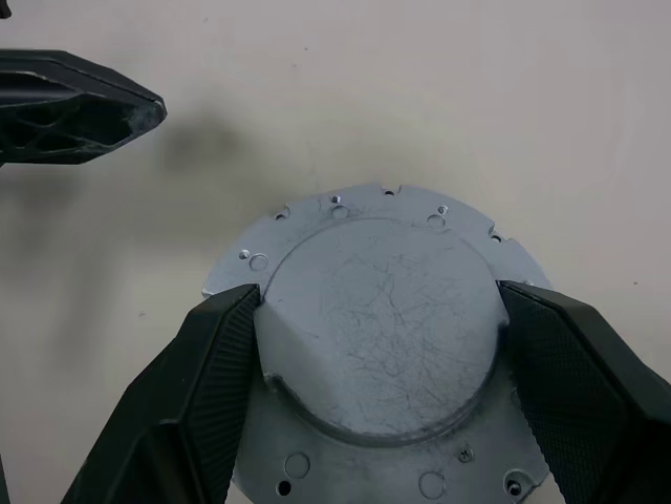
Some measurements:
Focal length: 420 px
Input: Camera-to-lid at <377, 335> range (centimeters)? Round it.
Output: 9 cm
Input: Between the lid at <377, 335> and the spot at <232, 130>, how far is it (centimeters)? Round it.
Output: 14 cm
Input: Is the spot at <53, 103> more remote from the camera than the spot at <228, 310>? Return a boolean.
Output: True
Input: So how far away from us is the spot at <71, 126> in this picture (centimeters)? Round it.
Output: 12 cm
Input: Camera-to-spot at <87, 95> range (centimeters)? Round it.
Output: 11 cm
Input: Determine whether the spot at <232, 130> is located at a distance greater than 42 cm from the camera. Return a boolean.
Output: False
Input: For this image, determine the depth of the spot at <548, 282>. (Unit: centimeters) Round it.
Output: 10 cm
Input: What distance separates the spot at <452, 368> from the camera (centimeters)? Round it.
Output: 9 cm
